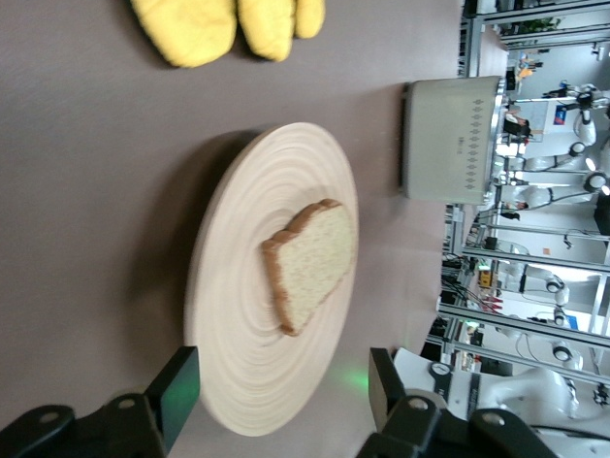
Query: depth of the surface at 383,360
Report lengths in centimetres. No need to be exact. Tell me briefly.
Result: About 14 centimetres from the camera.
Query: distance from camera to the surface at 161,392? Report lengths in centimetres. No need to be exact. Tell me briefly.
Result: Close to 12 centimetres.
Query: Can you tell how far the surface at 215,71 is from the camera? Report lengths in centimetres. No need to be exact. Answer in a sentence.
Result: It's 30 centimetres away.
Query: the depth at the surface at 80,449? Report lengths in centimetres. No need to be exact. Tell me briefly.
Result: Estimated at 10 centimetres.
Query: Camera-wise, the surface at 230,311 or the surface at 204,364, which is closer? Answer in a sentence.
Result: The surface at 204,364 is the nearer one.
Query: How much distance separates the camera from the surface at 176,185? Report lengths in centimetres. No need to be exact. Tell me briefly.
Result: Approximately 28 centimetres.
Query: Next, the distance between the surface at 215,71 and the surface at 161,392. Report lengths in centimetres. No need to be exact. Tell me briefly.
Result: Roughly 26 centimetres.
